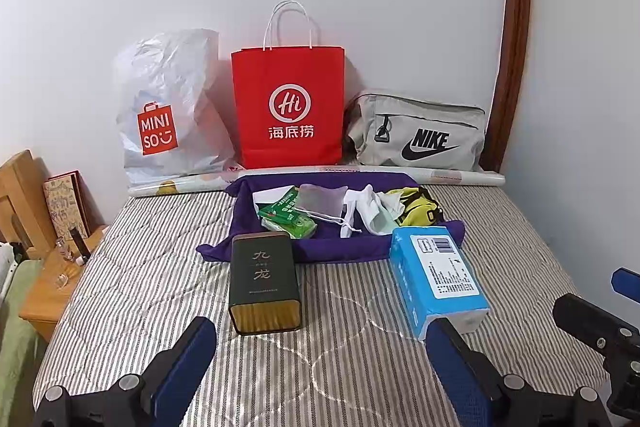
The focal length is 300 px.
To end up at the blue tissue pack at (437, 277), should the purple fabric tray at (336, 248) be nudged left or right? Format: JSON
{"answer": "right"}
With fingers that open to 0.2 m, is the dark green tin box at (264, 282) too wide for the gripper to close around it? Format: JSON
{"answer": false}
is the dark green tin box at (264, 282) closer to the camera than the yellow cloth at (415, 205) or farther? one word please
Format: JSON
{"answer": "closer"}
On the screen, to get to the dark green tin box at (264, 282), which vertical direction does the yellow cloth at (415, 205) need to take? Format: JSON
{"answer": "down"}
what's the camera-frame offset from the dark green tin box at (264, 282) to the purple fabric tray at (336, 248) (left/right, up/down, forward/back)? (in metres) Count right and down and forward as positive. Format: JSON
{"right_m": 0.085, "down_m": -0.036, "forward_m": 0.099}
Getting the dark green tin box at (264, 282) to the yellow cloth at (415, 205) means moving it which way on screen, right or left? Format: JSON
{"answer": "right"}
